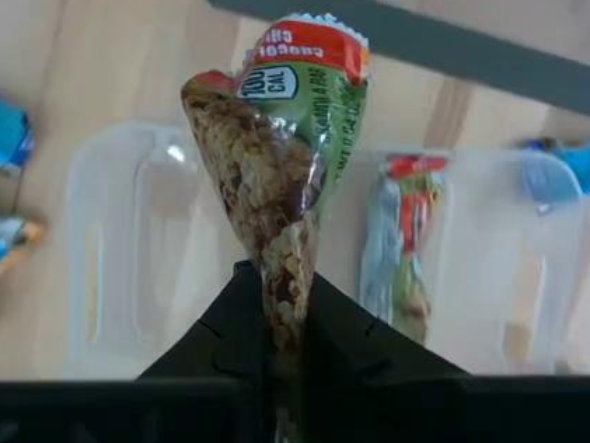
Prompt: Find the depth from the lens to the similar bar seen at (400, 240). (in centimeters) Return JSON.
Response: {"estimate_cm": 24.0}

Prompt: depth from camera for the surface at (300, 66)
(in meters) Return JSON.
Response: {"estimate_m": 0.096}

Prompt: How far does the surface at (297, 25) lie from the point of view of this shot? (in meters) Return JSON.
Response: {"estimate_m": 0.103}

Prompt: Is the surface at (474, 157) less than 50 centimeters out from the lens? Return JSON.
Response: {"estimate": true}

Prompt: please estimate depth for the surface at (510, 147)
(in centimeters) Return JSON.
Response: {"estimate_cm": 26.6}

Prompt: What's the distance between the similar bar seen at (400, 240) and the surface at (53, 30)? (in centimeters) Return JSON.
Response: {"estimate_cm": 20.6}

